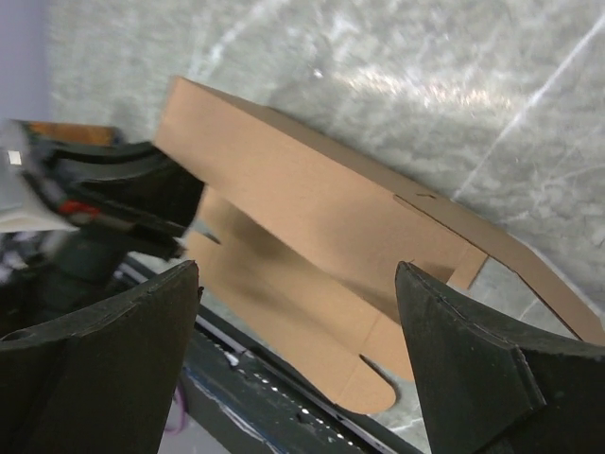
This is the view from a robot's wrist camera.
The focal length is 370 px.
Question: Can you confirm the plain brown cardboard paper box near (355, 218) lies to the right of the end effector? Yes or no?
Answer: yes

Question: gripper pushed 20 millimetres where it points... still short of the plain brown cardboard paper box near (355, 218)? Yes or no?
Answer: yes

